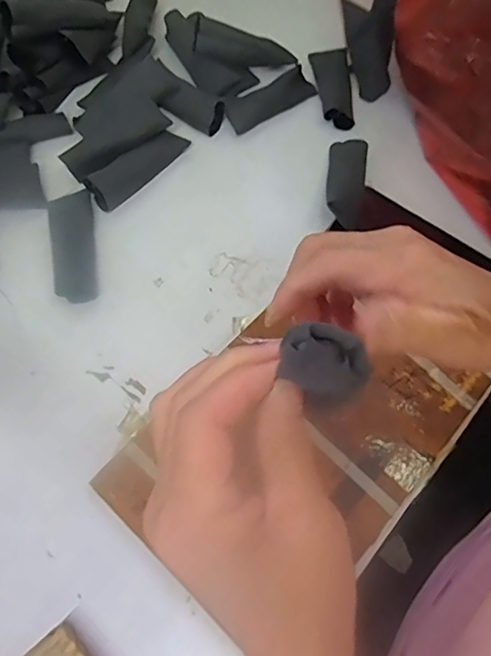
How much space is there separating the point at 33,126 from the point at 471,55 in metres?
0.399

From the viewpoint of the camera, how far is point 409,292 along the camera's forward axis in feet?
0.686

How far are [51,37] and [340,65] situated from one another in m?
0.290

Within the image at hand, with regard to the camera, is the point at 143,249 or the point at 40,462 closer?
the point at 40,462

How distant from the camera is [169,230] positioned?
481mm

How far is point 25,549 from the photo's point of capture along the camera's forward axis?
0.384m

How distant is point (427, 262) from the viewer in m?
0.211

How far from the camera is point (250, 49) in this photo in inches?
20.70

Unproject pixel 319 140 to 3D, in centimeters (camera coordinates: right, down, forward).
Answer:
(7.5, -18.9, 51.0)

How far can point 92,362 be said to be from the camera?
0.436 m

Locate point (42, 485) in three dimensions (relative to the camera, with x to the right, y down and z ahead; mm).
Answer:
(-150, 116, 401)

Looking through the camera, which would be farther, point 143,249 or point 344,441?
point 143,249

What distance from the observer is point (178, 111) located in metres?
0.526

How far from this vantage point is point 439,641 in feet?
1.112

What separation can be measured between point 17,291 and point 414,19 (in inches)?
15.74

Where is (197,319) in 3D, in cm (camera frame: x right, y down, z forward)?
(-4.1, -0.8, 45.0)

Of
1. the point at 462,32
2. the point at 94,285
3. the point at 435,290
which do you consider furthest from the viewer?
the point at 94,285

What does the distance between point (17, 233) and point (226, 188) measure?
7.65 inches

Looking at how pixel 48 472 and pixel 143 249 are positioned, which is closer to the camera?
pixel 48 472

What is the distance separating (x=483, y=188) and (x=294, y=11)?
0.315 m

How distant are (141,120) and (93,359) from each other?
0.746ft

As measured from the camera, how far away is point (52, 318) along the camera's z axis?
1.472 feet

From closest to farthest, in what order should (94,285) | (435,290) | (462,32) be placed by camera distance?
(435,290)
(462,32)
(94,285)
